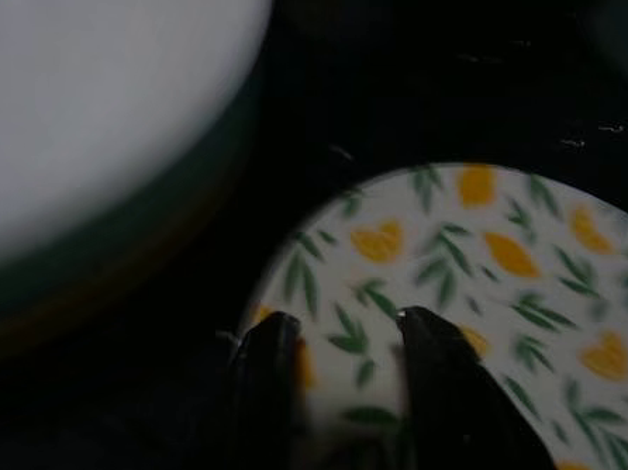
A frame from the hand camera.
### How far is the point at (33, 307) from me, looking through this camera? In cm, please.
It's about 10.6 cm away.

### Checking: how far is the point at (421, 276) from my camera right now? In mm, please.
144 mm.

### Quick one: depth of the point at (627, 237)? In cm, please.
Around 17.8 cm.

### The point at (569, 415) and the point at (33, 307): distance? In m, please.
Roughly 0.124 m in a straight line.

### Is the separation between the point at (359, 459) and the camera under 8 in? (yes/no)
yes

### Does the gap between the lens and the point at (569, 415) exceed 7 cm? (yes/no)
yes

